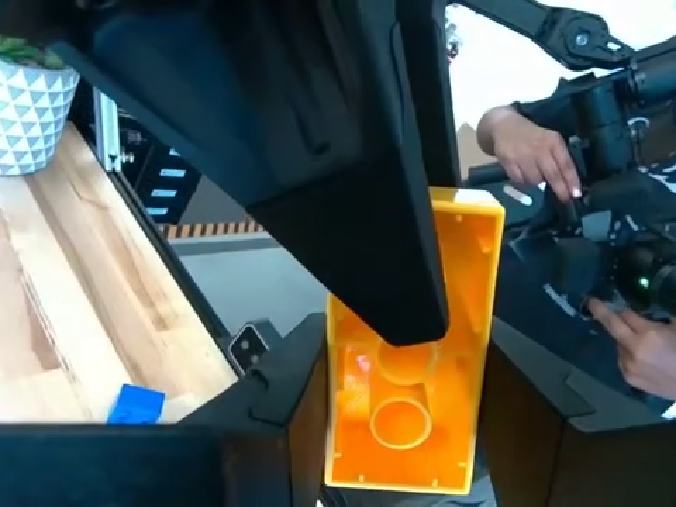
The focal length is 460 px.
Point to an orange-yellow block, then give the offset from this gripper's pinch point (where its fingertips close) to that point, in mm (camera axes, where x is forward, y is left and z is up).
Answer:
[407,369], offset (-15, 1, -4)

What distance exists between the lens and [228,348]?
46.1 cm

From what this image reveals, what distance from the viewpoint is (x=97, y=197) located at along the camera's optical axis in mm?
528

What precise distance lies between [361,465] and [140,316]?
0.388 meters

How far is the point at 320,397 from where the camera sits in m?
0.085

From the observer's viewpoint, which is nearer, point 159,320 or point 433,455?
point 433,455

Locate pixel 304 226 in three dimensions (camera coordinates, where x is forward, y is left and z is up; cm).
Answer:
(6.8, 0.5, 0.4)

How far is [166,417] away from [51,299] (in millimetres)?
145

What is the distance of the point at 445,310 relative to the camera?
0.277 feet

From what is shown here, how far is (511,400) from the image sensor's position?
0.074 meters

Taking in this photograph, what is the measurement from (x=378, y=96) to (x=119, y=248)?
490 mm

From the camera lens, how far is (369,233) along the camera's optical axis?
0.068 metres

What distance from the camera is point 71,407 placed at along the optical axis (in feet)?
1.119

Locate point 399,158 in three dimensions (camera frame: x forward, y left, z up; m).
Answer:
(0.060, -0.008, 0.012)

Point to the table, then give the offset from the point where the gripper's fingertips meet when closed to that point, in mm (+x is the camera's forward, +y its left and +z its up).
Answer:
(31,296), offset (283, 272, -16)

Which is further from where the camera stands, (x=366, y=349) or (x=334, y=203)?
(x=366, y=349)

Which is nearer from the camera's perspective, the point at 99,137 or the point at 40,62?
the point at 40,62

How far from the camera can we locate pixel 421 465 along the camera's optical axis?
0.320ft

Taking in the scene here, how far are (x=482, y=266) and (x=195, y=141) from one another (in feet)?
0.190
